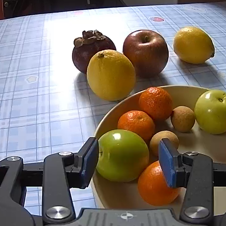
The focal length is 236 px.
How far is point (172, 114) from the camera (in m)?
0.244
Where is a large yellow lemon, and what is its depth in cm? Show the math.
Position in the image: (110, 75)
Edge pixels: (94, 92), (127, 58)
Apparent span = sqrt((127 - 94)**2 + (92 - 58)**2) = 47 px
True span ~ 5.4 cm
Distance = focal length * true span / apparent span = 236 * 5.4 / 47 = 27.1 cm
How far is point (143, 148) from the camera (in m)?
0.188
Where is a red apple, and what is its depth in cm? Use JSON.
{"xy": [145, 52], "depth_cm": 29.3}
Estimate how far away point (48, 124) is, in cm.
25.7
